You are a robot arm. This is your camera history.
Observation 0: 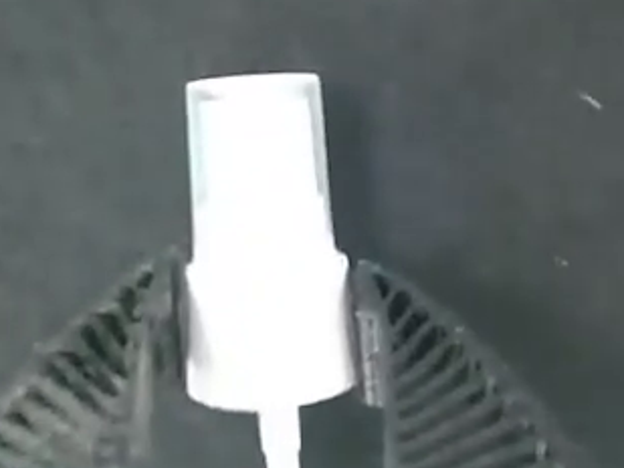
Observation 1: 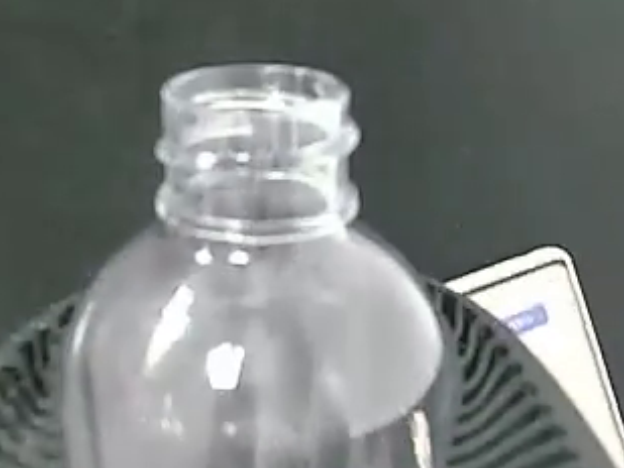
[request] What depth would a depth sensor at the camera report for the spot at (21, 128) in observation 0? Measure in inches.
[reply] 5.2 inches
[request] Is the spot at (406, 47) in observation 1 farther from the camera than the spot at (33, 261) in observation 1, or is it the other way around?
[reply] the spot at (406, 47) in observation 1
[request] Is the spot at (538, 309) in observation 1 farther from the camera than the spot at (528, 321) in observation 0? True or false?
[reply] true
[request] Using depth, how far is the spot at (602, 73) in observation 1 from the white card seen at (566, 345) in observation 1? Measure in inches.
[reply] 4.2 inches
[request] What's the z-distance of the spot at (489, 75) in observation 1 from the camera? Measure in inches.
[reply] 12.7 inches
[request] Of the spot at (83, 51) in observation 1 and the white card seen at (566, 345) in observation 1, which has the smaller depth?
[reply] the spot at (83, 51) in observation 1
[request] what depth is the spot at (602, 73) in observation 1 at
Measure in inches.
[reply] 13.5 inches
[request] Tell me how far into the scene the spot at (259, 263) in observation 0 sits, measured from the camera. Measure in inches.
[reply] 4.7 inches
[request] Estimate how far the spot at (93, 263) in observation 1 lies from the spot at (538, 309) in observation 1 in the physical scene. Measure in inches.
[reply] 5.9 inches
